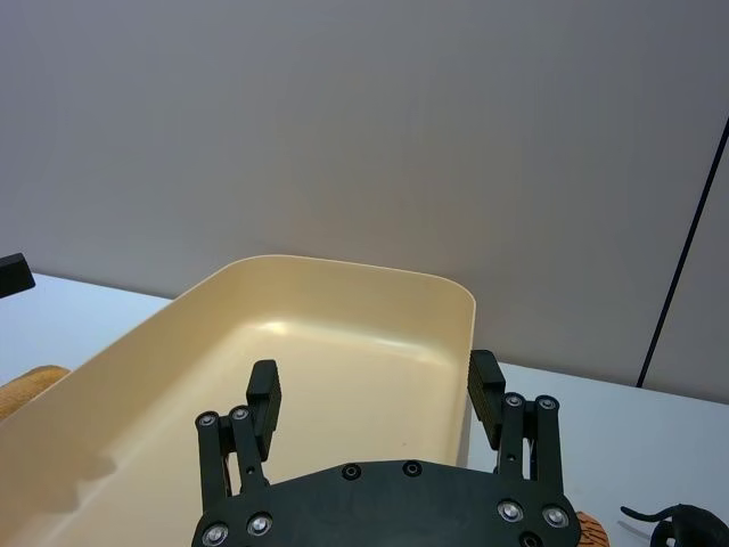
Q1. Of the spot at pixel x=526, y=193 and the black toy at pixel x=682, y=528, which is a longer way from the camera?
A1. spot at pixel x=526, y=193

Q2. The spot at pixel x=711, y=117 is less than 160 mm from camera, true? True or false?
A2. false

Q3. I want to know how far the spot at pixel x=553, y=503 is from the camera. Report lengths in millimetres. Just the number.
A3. 105

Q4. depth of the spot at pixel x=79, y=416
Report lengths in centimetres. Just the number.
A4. 29.6

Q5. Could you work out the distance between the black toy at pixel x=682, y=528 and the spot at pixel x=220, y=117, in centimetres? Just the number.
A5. 45.1

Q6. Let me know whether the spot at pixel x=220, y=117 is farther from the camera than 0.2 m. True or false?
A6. true

